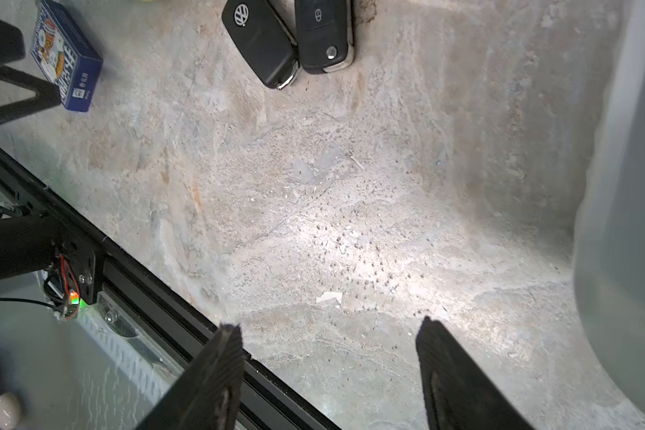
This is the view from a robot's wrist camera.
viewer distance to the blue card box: 30.8 cm
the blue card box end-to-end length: 10.8 cm
